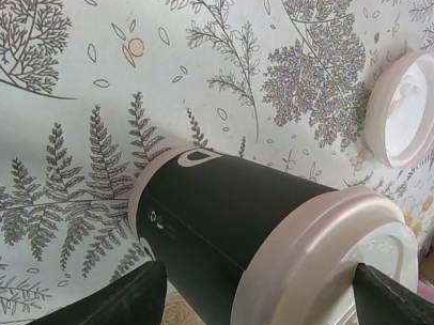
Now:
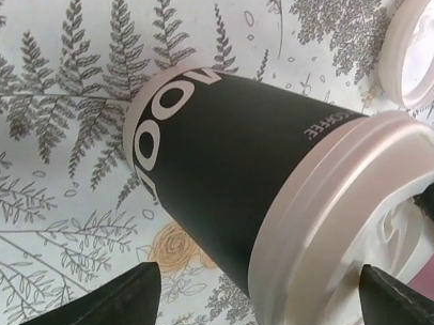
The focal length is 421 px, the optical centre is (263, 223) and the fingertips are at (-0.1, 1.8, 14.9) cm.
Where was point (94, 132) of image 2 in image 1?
[82, 229]
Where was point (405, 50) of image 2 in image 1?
[386, 118]
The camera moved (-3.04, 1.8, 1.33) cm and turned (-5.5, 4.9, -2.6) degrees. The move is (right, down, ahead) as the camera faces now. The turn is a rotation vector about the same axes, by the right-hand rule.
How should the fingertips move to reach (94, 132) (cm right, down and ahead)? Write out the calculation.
Match in image 1: (82, 229)
Lens distortion: small
Without the rotation = (82, 229) rotated by (5.5, -4.9, 2.6) degrees = (38, 178)
Shift in x = 38 − 94 = -56 px
Pixels from centre = 38 − 263 = -225 px
Depth = (focal length × move right − pixels from centre × move ahead) / shift = (421 × (-3.04) − (-225) × 1.33) / (-56) = (-1279.84 − (-299.25)) / (-56) = -980.59 / (-56) = 17.5 cm
Right of the camera = (x − centre x) × depth / focal length = (94 − 263) × 17.5 / 421 = -7.0 cm
Down from the camera = (y − centre y) × depth / focal length = (132 − 223) × 17.5 / 421 = -3.8 cm
Offset = (right, down, depth) − fingertips = (-7.0, -3.8, 17.5) − (-0.1, 1.8, 14.9) = (-6.9, -5.6, 2.6) cm
Between the fingers? no
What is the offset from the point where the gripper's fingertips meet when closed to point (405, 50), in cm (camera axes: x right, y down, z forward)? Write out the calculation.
Match in image 1: (386, 118)
Lens distortion: small
Without the rotation = (386, 118) rotated by (5.5, -4.9, 2.6) degrees = (356, 82)
Shift in x = 356 − 405 = -49 px
Pixels from centre = 356 − 263 = 93 px
Depth = (focal length × move right − pixels from centre × move ahead) / shift = (421 × (-3.04) − 93 × 1.33) / (-49) = (-1279.84 − 123.69) / (-49) = -1403.53 / (-49) = 28.6 cm
Right of the camera ≈ 9.8 cm
Down from the camera ≈ -11.8 cm
Offset = (right, down, depth) − fingertips = (9.8, -11.8, 28.6) − (-0.1, 1.8, 14.9) = (9.9, -13.6, 13.7) cm
Between the fingers? no
